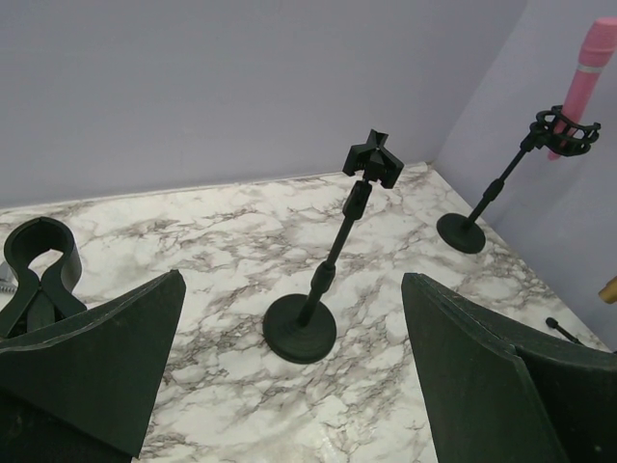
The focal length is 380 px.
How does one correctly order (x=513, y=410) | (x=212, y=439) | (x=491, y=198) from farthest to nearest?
(x=491, y=198)
(x=212, y=439)
(x=513, y=410)

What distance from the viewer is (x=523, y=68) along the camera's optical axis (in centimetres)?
78.7

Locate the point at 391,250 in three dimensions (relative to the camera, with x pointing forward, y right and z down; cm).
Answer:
(73.1, 15.6, 2.7)

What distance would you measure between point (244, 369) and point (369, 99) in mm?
559

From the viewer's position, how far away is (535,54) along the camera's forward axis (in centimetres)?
76.2

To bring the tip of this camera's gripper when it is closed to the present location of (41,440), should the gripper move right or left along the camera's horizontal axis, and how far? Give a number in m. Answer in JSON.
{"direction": "left", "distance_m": 0.044}

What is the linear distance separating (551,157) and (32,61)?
0.84 metres

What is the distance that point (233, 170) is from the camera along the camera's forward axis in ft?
2.39

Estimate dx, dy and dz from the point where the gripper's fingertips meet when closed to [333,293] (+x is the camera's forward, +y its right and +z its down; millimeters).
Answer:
(472, 42, 76)

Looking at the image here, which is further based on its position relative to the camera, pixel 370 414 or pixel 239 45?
pixel 239 45

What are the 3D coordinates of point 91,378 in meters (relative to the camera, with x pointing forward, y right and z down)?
(0.085, -0.050, 0.033)

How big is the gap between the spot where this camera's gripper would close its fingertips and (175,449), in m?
0.37

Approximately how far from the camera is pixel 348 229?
0.40 m

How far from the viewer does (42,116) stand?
1.664 ft

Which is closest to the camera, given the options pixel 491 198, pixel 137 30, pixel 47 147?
pixel 137 30

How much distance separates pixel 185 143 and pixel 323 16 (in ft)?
0.99

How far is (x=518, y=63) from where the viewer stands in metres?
0.80

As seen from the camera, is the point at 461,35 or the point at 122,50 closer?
the point at 122,50

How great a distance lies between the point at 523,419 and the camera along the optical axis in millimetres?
68

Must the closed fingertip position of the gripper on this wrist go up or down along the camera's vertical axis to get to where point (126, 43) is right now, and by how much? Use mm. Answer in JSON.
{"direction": "up", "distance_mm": 270}

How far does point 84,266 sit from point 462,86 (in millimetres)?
835

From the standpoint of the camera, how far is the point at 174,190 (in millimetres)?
688

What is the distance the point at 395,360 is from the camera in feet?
1.86

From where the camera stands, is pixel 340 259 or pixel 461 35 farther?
pixel 461 35

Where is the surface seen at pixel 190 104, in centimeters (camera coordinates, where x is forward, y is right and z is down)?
(59.1, -19.0, -20.7)

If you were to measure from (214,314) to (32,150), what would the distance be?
0.35m

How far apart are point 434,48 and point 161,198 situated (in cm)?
59.2
